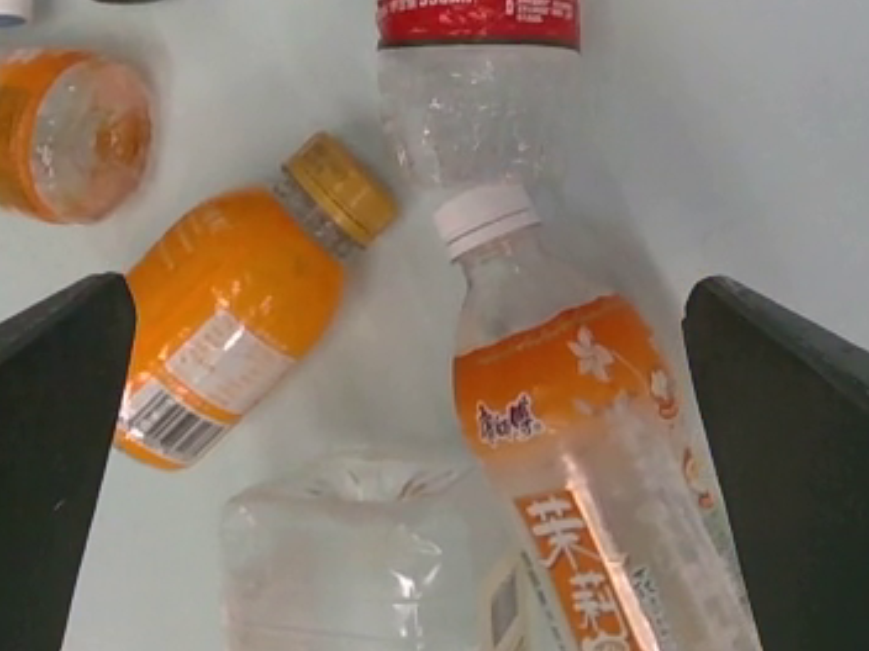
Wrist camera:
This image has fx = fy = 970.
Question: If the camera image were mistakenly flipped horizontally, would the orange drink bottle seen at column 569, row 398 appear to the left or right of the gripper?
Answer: left

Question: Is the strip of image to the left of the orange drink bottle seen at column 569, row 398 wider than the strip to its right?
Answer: yes

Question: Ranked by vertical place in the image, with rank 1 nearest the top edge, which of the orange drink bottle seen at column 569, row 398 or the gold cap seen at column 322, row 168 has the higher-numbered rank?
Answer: the orange drink bottle

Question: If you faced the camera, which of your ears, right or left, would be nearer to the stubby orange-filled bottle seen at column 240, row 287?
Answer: right

